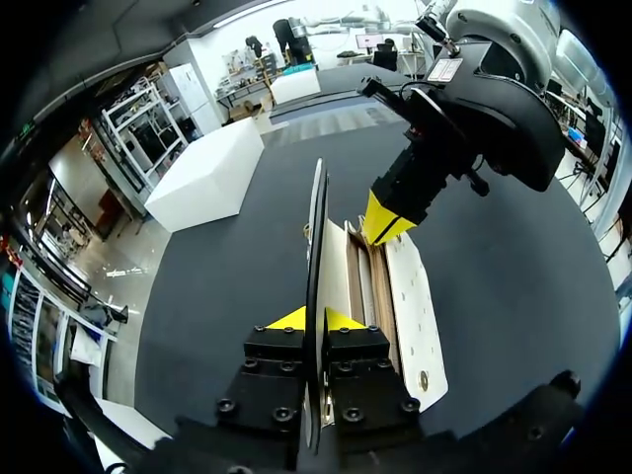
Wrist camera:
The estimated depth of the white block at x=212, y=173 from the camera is 17 inches.
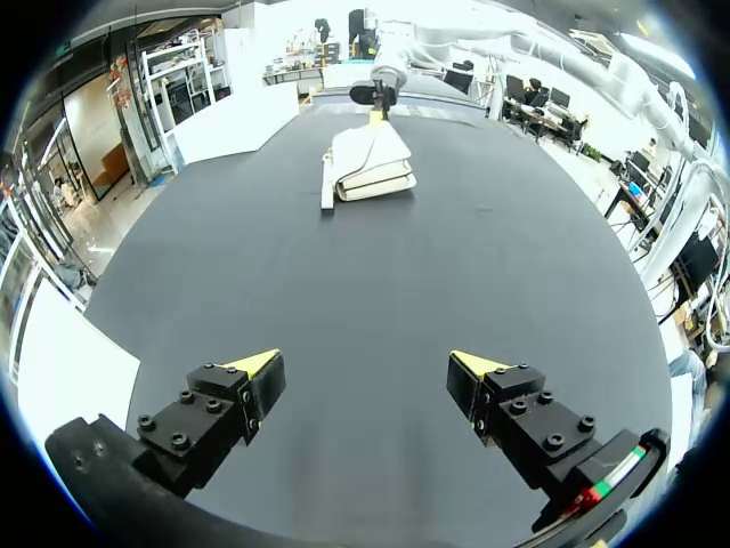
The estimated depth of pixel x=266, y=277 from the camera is 12 inches.
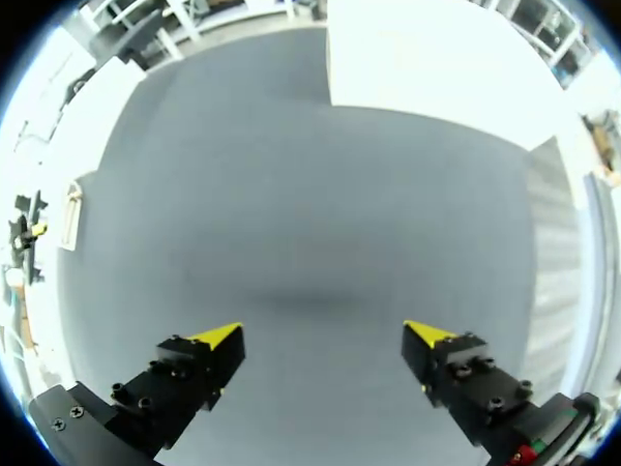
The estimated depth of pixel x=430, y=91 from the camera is 8 inches.
